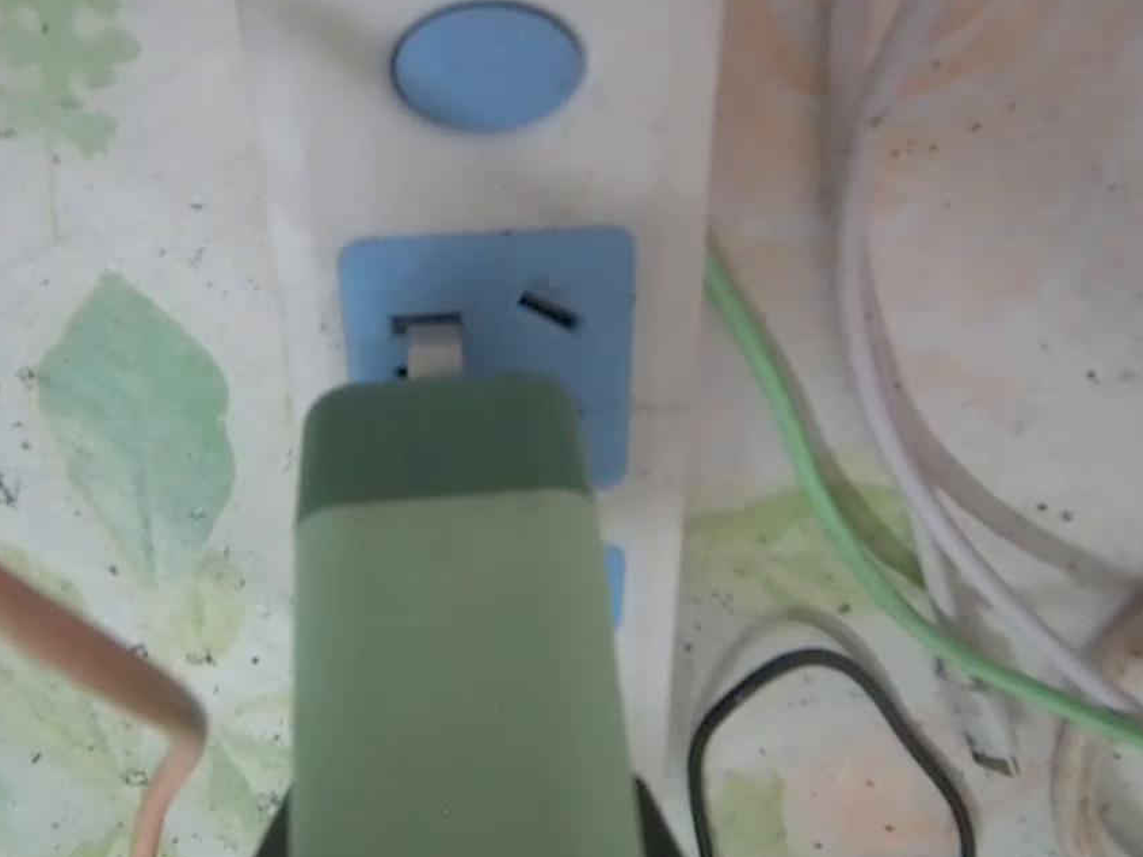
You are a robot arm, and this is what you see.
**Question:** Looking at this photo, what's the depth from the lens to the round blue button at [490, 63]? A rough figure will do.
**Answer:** Approximately 4 inches

